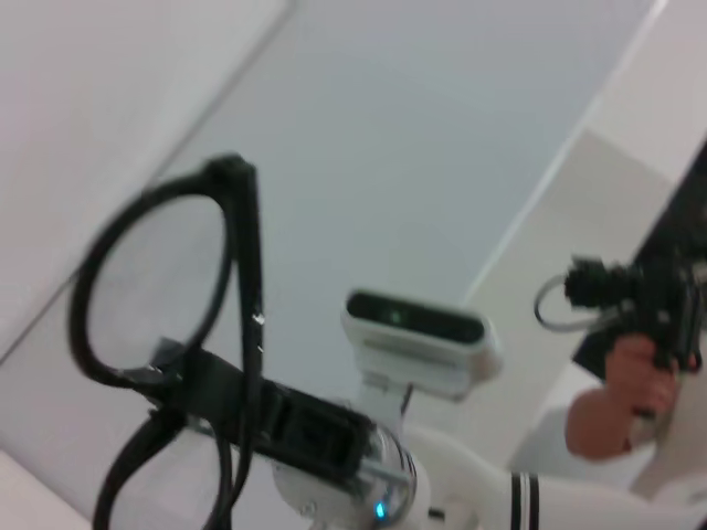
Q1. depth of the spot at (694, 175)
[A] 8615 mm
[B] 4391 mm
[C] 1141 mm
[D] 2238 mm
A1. D

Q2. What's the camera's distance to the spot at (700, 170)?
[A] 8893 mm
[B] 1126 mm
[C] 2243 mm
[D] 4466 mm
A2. C

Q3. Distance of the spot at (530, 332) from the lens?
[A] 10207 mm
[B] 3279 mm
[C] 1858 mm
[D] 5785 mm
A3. C

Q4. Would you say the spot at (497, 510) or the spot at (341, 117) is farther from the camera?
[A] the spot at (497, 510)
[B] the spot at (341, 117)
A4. B

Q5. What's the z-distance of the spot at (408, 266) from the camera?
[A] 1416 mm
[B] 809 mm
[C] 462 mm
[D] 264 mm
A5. B

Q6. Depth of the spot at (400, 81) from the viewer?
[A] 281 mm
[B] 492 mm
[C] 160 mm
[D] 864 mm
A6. D

